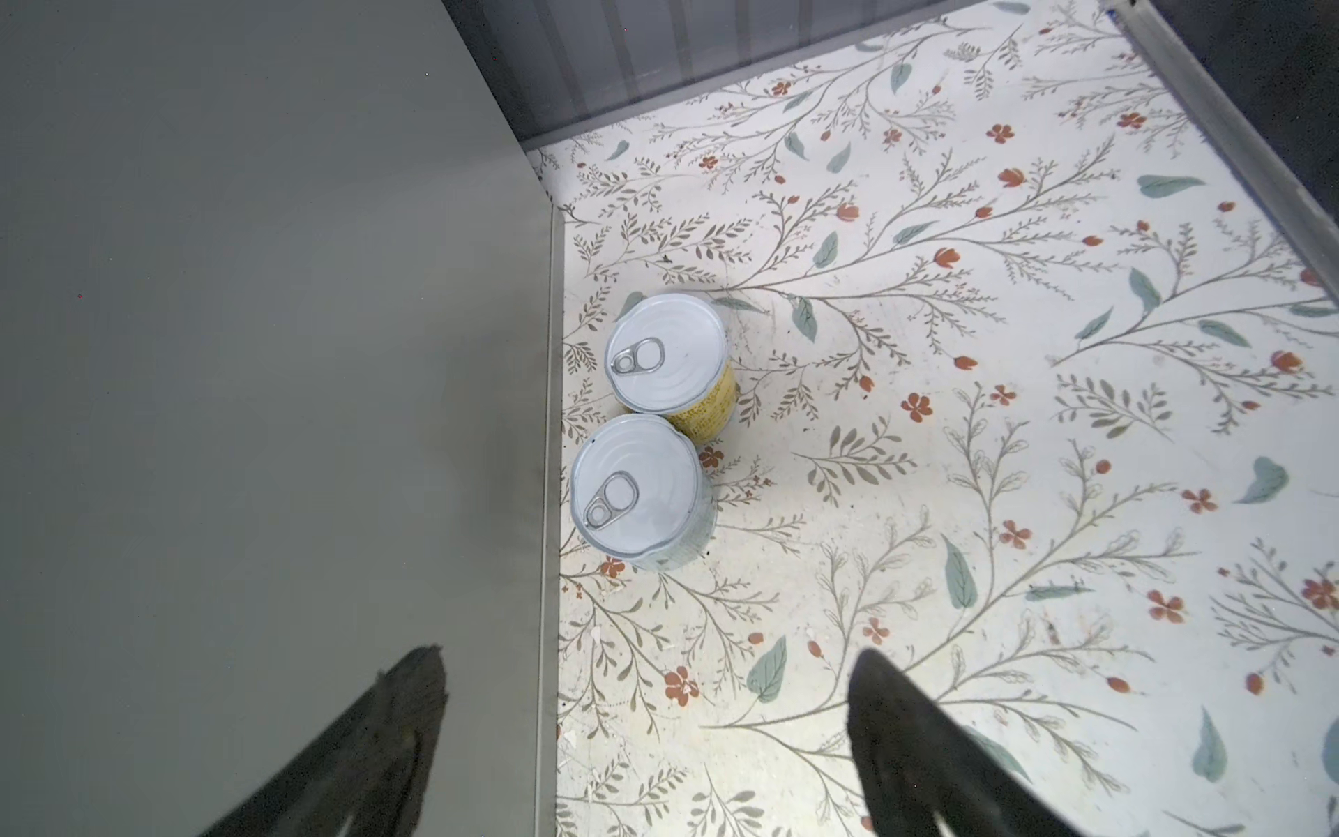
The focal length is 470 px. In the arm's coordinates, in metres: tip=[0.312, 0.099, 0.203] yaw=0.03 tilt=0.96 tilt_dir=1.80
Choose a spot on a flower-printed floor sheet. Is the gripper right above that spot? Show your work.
Flower-printed floor sheet: at (1020, 463)
Where the gripper would land: (734, 662)
Error right in the image ~ 0.167 m
Error up in the image ~ 0.091 m
Image right, in the arm's axes = (cos(yaw), sin(yaw)) = (cos(0.03), sin(0.03)) = (1.000, 0.030)
Image up, in the arm's axes = (-sin(yaw), cos(yaw)) = (-0.030, 1.000)
Move = error right * image right + error up * image up = 0.167 * (1.000, 0.030) + 0.091 * (-0.030, 1.000) = (0.164, 0.096) m
Goal = tip + move = (0.312, 0.099) + (0.164, 0.096) = (0.476, 0.195) m
Length of the move = sqrt(0.164**2 + 0.096**2) = 0.190 m
Lined up (within 0.02 m)? 0.190 >= 0.02, so no
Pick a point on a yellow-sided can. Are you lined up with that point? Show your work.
Yellow-sided can: at (667, 353)
Where the gripper would land: (734, 662)
Error right in the image ~ -0.019 m
Error up in the image ~ 0.154 m
Image right, in the arm's axes = (cos(yaw), sin(yaw)) = (cos(0.03), sin(0.03)) = (1.000, 0.030)
Image up, in the arm's axes = (-sin(yaw), cos(yaw)) = (-0.030, 1.000)
Move = error right * image right + error up * image up = -0.019 * (1.000, 0.030) + 0.154 * (-0.030, 1.000) = (-0.024, 0.153) m
Goal = tip + move = (0.312, 0.099) + (-0.024, 0.153) = (0.288, 0.252) m
Length of the move = sqrt((-0.024)**2 + 0.153**2) = 0.155 m
Lined up (within 0.02 m)? 0.155 >= 0.02, so no
